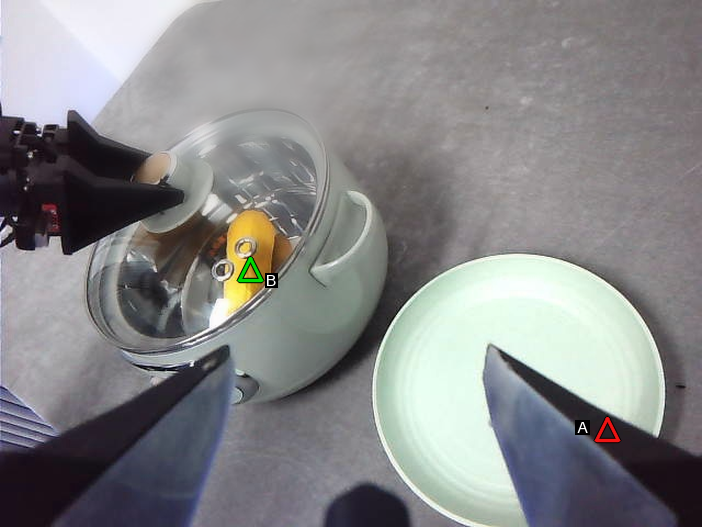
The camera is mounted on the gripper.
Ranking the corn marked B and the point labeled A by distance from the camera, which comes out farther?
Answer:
It would be the corn marked B.
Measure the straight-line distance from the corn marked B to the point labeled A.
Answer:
approx 356 millimeters
